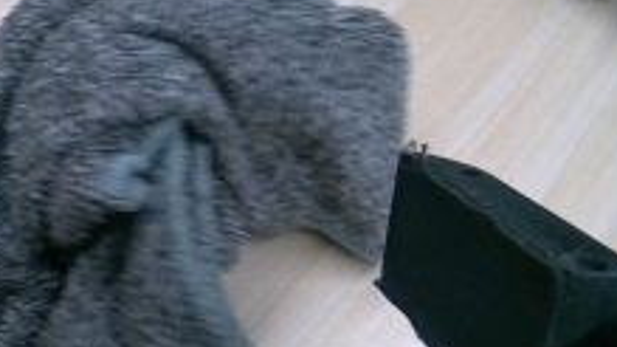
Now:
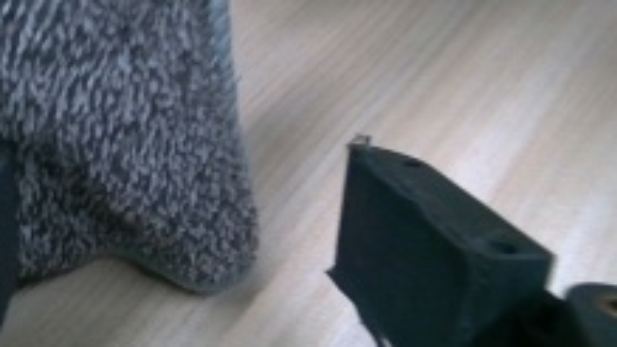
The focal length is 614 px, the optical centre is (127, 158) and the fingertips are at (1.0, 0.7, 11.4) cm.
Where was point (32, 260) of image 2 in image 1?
[268, 220]
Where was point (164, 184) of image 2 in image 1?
[378, 176]
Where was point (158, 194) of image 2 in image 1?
[373, 182]
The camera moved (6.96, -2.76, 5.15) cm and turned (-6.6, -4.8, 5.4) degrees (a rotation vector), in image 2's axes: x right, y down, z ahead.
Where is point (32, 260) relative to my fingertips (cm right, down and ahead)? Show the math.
Match in image 1: (268, 220)
Lens distortion: small
Corrected for the turn = (268, 220) rotated by (6.6, 4.8, -5.4) degrees = (325, 133)
Parallax in x = 325 - 32 = 293 px
Pixels from centre = 325 - 127 = 198 px
Depth = (focal length * move right - pixels from centre * move ahead) / parallax = (614 * 6.96 - 198 * 5.15) / 293 = (4273.44 - 1019.7) / 293 = 3253.74 / 293 = 11.1 cm
Right of the camera = (x - centre x) * depth / focal length = (32 - 127) * 11.1 / 614 = -1.7 cm
Down from the camera = (y - centre y) * depth / focal length = (260 - 158) * 11.1 / 614 = 1.8 cm
Offset = (right, down, depth) - fingertips = (-1.7, 1.8, 11.1) - (1.0, 0.7, 11.4) = (-2.7, 1.1, -0.3) cm
Would the fingertips close on that exact spot? maybe
